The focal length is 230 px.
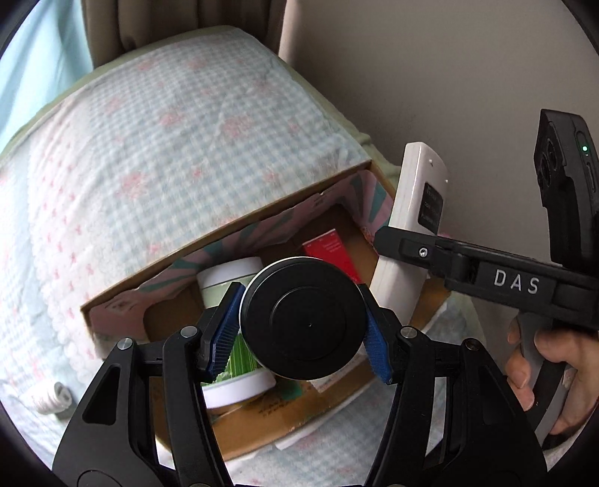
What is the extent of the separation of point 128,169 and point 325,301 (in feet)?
1.054

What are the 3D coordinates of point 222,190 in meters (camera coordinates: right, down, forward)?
(-0.097, -0.049, 0.276)

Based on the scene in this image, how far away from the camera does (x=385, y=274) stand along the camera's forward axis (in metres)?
0.136

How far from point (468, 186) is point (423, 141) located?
141 mm

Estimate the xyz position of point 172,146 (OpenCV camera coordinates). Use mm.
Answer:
(-179, -117, 275)

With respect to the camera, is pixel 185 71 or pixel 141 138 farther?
pixel 185 71

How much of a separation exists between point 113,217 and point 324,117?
35.1 centimetres

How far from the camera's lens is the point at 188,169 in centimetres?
27.3

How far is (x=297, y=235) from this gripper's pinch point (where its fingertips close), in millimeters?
147

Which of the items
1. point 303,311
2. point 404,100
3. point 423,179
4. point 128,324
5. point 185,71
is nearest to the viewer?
point 303,311

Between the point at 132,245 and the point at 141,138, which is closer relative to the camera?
the point at 132,245

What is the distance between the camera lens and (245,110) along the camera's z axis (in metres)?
0.323

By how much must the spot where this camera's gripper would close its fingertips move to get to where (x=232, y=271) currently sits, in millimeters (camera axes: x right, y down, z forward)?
(-58, 1, 61)

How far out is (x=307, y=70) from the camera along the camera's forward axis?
576 mm

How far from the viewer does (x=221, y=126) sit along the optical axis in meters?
0.303

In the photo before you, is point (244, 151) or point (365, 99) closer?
point (244, 151)

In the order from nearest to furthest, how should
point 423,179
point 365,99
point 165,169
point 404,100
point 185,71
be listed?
point 423,179 < point 165,169 < point 185,71 < point 404,100 < point 365,99

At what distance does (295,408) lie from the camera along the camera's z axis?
0.506ft

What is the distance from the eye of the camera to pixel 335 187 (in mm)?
220

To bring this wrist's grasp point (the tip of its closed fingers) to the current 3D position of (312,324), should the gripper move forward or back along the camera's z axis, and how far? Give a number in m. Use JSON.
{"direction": "back", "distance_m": 0.052}

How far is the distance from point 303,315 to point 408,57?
0.507 meters

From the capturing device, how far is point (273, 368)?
0.075 meters

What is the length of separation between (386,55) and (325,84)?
227 mm

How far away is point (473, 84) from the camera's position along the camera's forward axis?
0.264m

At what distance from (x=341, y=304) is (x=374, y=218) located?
18.9 cm

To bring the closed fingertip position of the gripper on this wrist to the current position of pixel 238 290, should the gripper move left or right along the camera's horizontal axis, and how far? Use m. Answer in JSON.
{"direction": "left", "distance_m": 0.029}

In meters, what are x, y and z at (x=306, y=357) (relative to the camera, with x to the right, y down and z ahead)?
(0.002, 0.047, 0.076)
